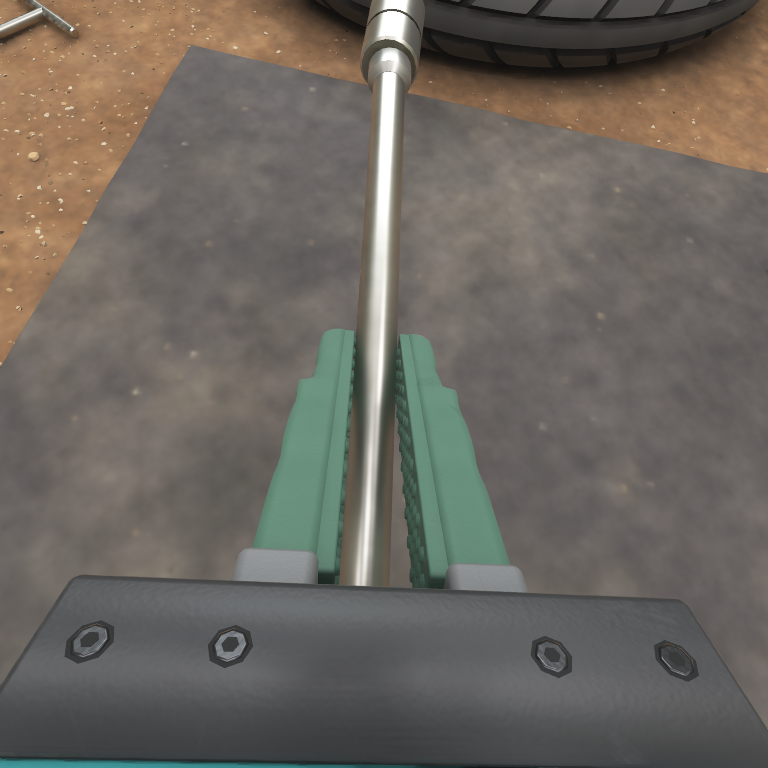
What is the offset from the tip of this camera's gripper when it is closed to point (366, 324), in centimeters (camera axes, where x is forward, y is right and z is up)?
(-0.8, -0.3, 0.9)

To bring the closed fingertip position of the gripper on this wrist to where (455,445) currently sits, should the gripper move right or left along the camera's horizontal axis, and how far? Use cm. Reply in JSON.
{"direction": "right", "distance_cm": 1.9}

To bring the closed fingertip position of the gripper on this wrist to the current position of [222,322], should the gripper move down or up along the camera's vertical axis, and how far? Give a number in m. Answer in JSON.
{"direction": "up", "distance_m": 0.029}

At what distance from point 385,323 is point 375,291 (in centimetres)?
1.3

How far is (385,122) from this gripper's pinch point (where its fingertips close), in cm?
10.0

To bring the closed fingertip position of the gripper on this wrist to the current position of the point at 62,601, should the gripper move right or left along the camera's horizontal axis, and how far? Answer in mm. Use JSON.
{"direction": "left", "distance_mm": 35}

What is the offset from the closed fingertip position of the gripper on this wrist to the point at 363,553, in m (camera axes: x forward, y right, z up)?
(-0.037, -0.003, -0.058)

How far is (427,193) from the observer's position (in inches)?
14.20

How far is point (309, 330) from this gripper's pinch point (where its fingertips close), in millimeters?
150

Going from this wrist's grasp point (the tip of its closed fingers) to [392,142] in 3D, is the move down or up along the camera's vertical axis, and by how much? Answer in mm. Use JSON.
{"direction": "up", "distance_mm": 86}

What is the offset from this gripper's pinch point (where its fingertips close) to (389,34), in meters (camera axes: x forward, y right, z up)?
(0.038, 0.006, 0.141)

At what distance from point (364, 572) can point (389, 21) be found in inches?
8.89

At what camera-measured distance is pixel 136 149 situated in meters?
0.356

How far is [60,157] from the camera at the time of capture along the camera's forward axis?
1.163 ft

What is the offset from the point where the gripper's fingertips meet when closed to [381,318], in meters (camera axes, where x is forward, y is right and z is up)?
(-0.008, 0.002, 0.011)

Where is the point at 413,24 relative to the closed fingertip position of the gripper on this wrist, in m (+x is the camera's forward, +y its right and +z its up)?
(0.046, 0.016, 0.152)

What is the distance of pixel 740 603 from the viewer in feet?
0.864

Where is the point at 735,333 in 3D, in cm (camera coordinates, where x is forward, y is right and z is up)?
(33.2, 24.6, 3.5)

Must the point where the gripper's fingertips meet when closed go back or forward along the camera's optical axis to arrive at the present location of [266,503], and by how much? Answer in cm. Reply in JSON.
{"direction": "back", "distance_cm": 8.1}
